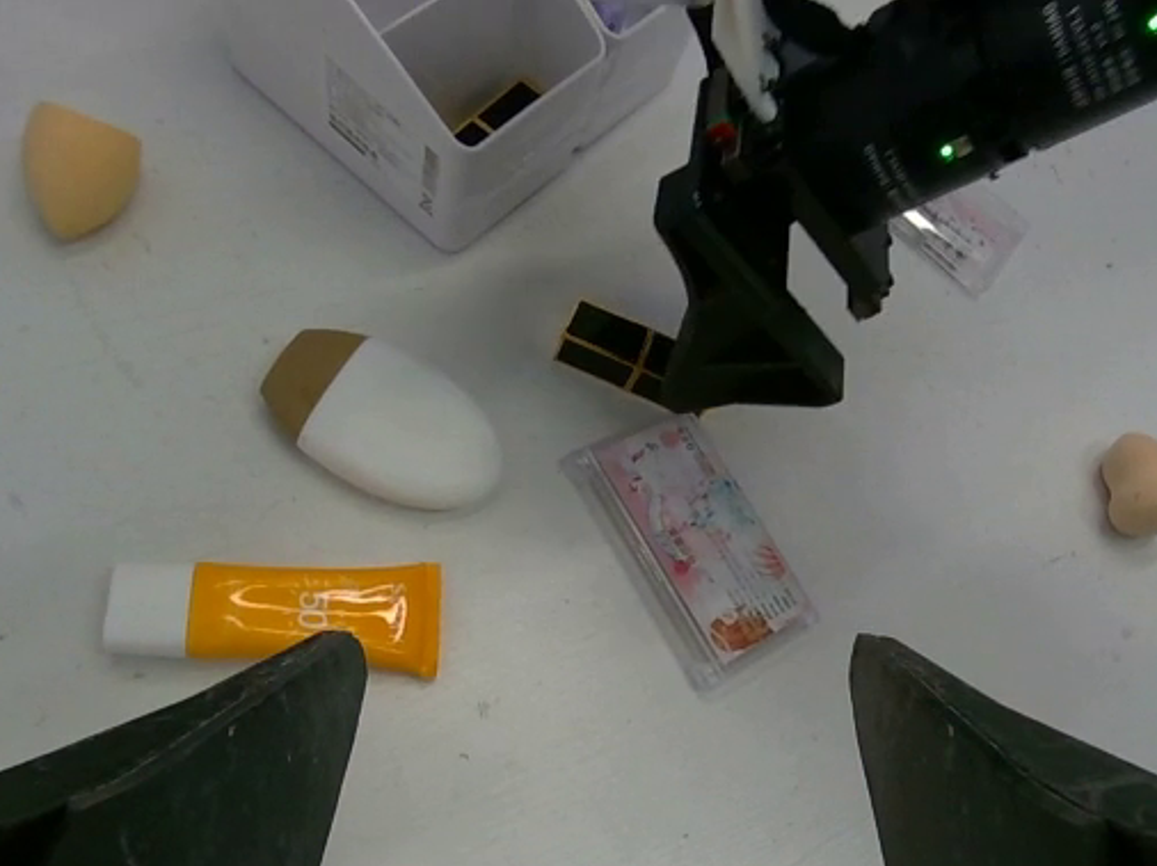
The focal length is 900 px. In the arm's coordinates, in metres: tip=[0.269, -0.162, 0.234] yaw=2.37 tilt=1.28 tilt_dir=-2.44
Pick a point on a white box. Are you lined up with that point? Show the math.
White box: at (380, 76)
Going straight down, the gripper lands at: (452, 798)
Gap right in the picture ≈ -0.059 m
Gap up in the picture ≈ 0.258 m
Picture right, in the arm's axes = (cos(yaw), sin(yaw)) = (cos(2.37), sin(2.37)) = (-0.717, 0.697)
Picture up, in the arm's axes = (-sin(yaw), cos(yaw)) = (-0.697, -0.717)
Move = gap right × picture right + gap up × picture up = -0.059 × (-0.717, 0.697) + 0.258 × (-0.697, -0.717) = (-0.138, -0.226) m
New position = tip + move = (0.269, -0.162) + (-0.138, -0.226) = (0.131, -0.388) m
Distance to move = √((-0.138)² + (-0.226)²) = 0.265 m
Lined up (within 0.02 m)? 0.265 ≥ 0.02, so no
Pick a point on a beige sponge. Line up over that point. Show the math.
Beige sponge: at (81, 161)
Going straight down, the gripper lands at: (452, 798)
Gap right in the picture ≈ -0.169 m
Gap up in the picture ≈ 0.234 m
Picture right, in the arm's axes = (cos(yaw), sin(yaw)) = (cos(2.37), sin(2.37)) = (-0.717, 0.697)
Picture up, in the arm's axes = (-sin(yaw), cos(yaw)) = (-0.697, -0.717)
Move = gap right × picture right + gap up × picture up = -0.169 × (-0.717, 0.697) + 0.234 × (-0.697, -0.717) = (-0.042, -0.286) m
New position = tip + move = (0.269, -0.162) + (-0.042, -0.286) = (0.227, -0.448) m
Distance to move = √((-0.042)² + (-0.286)²) = 0.289 m
Lined up before the move (within 0.02 m)? 0.289 ≥ 0.02, so no
